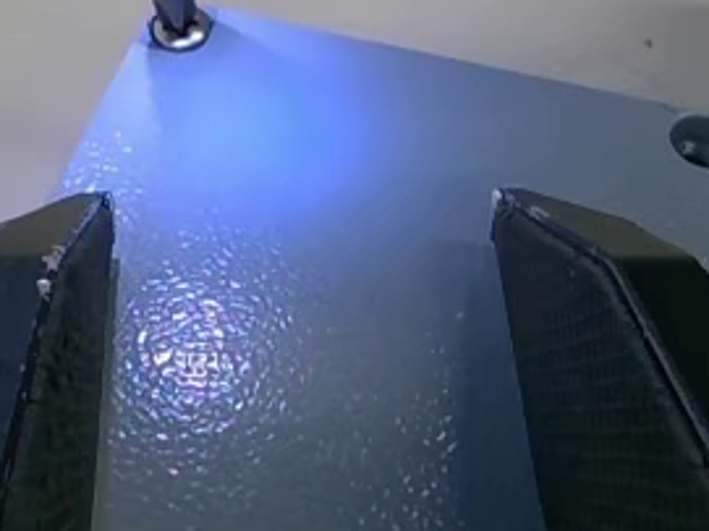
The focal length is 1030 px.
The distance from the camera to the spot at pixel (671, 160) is 117 millimetres.
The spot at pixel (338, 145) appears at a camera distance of 114 millimetres.
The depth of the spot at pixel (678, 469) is 67 millimetres.
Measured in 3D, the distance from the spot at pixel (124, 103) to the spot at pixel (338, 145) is 25 millimetres.
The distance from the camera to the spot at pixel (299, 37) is 122 millimetres.
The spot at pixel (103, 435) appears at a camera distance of 96 millimetres.
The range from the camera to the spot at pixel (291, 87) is 118 millimetres.
